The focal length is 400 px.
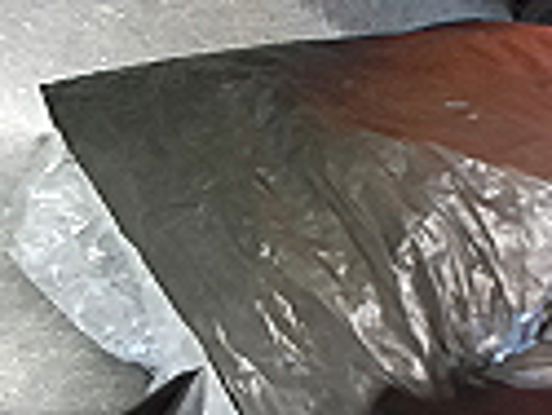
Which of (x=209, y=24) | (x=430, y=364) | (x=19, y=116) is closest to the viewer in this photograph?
(x=430, y=364)

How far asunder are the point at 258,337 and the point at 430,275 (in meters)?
0.052

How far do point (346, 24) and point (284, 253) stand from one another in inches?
13.74

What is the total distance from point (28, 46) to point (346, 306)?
260 millimetres

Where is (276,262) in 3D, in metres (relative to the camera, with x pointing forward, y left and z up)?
(0.124, 0.000, -0.017)

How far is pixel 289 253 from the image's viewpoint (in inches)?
4.87

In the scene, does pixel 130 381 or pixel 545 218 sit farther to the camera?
pixel 130 381

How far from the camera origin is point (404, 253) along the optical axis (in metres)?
0.116

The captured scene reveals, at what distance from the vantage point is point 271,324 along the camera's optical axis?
0.118m

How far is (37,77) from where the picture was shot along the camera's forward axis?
0.822 ft

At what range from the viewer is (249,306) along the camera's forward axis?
0.397 ft

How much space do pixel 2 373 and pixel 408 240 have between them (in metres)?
0.234

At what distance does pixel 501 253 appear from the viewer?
0.380 feet

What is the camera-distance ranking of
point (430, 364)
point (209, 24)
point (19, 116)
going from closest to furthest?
point (430, 364), point (19, 116), point (209, 24)

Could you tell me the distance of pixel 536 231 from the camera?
11.6cm

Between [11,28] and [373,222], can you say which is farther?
[11,28]

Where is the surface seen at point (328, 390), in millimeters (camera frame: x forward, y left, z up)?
(114, -15, -52)

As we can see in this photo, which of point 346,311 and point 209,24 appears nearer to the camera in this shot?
point 346,311

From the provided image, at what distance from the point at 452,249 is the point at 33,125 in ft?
0.814

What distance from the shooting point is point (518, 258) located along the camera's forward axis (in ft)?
0.380

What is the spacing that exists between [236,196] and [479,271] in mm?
77

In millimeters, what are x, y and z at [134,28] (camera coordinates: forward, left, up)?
(287, 103, 130)

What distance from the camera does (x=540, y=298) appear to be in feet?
0.389
